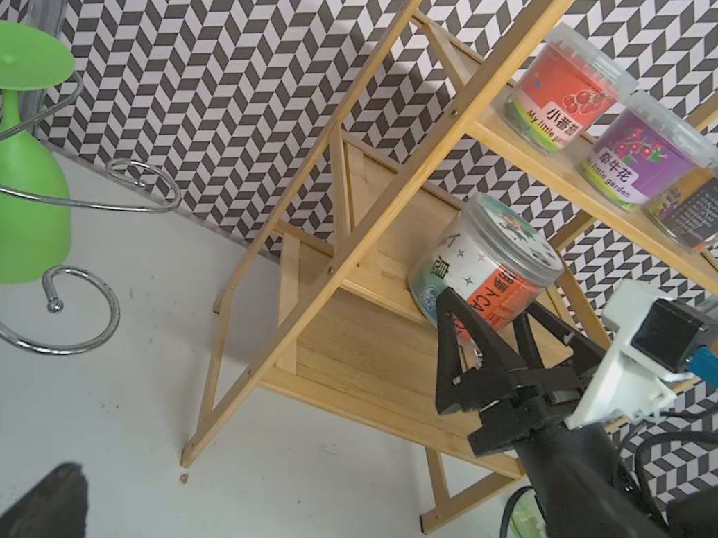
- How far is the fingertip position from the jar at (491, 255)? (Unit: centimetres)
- That's about 29.6 centimetres.
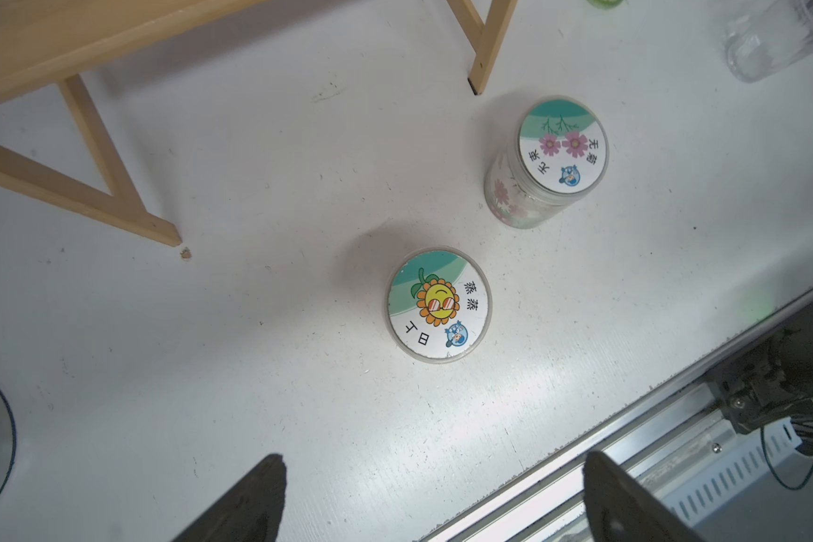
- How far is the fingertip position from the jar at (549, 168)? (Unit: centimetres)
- That's about 23.0 centimetres.
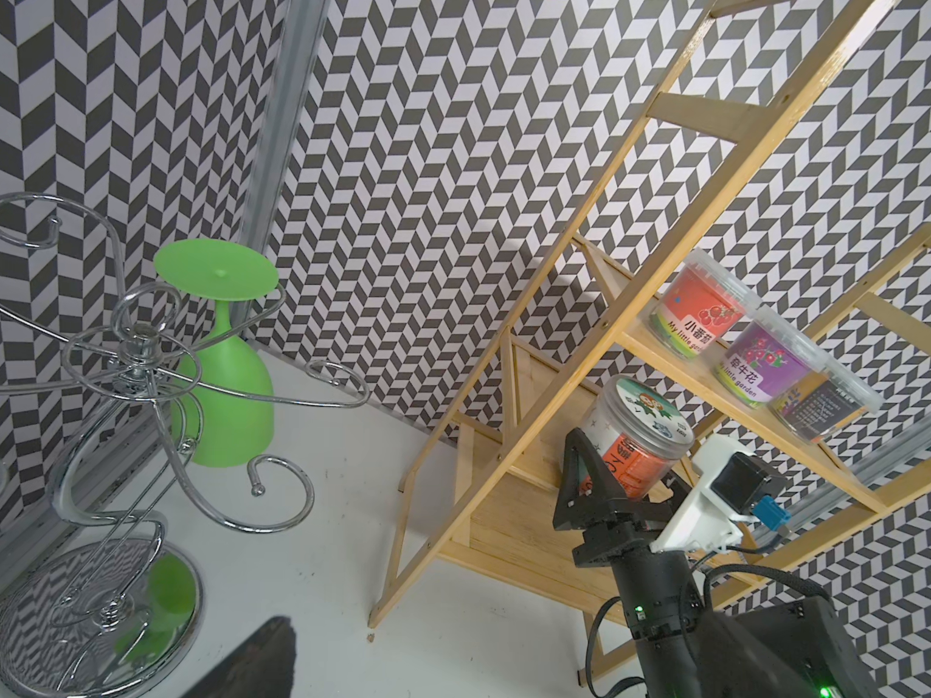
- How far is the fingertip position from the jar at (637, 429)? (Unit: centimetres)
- That's about 28.6 centimetres.
